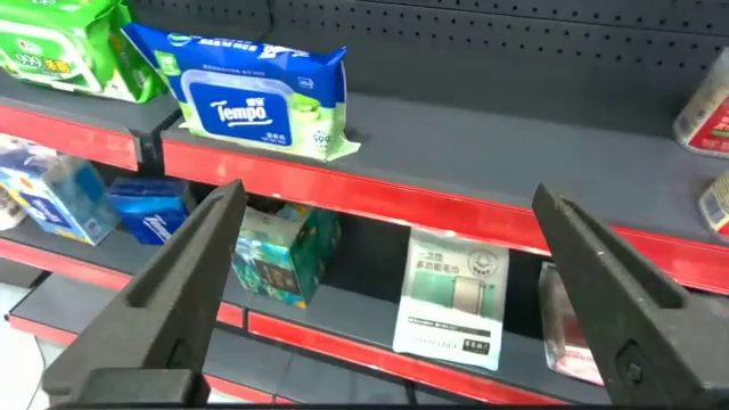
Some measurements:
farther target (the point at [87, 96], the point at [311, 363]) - the point at [311, 363]
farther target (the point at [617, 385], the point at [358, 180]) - the point at [358, 180]
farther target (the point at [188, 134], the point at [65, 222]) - the point at [65, 222]
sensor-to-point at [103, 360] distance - 65 mm
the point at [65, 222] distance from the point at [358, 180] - 833 mm
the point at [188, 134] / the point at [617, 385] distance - 415 mm
